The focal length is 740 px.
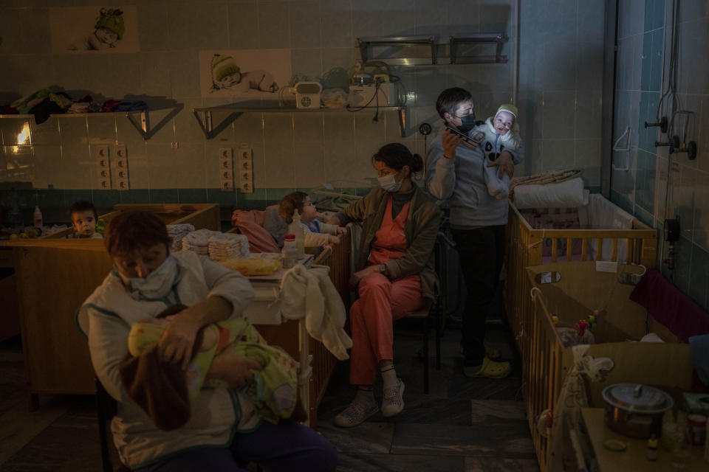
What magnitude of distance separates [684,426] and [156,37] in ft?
14.1

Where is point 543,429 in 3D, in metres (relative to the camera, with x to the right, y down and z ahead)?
(0.68, 0.69, 2.63)

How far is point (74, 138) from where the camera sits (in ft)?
17.5

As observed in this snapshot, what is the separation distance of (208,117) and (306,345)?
2783 millimetres

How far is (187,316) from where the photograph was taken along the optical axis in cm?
200

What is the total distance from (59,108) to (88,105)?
20 centimetres

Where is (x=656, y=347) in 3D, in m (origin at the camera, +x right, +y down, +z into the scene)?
(0.97, 0.36, 2.38)

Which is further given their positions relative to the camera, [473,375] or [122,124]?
[122,124]

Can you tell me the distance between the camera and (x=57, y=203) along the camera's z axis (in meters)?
5.41

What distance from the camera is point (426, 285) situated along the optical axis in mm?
3914

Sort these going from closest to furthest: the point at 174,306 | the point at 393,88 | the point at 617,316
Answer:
1. the point at 174,306
2. the point at 617,316
3. the point at 393,88

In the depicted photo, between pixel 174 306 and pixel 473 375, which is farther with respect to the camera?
pixel 473 375

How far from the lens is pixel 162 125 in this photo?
5258mm

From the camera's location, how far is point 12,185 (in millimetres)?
5406

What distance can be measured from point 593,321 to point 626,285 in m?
0.34

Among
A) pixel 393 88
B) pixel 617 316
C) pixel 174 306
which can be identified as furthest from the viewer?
pixel 393 88

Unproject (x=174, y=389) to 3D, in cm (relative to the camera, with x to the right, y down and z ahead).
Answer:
(-47, 40, 191)

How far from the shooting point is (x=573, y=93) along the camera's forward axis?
4.88m

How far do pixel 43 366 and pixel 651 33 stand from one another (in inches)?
140

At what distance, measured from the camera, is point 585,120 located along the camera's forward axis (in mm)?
4902

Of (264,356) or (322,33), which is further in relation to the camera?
(322,33)

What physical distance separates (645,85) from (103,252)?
2918mm

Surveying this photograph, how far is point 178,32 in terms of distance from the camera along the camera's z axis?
512cm
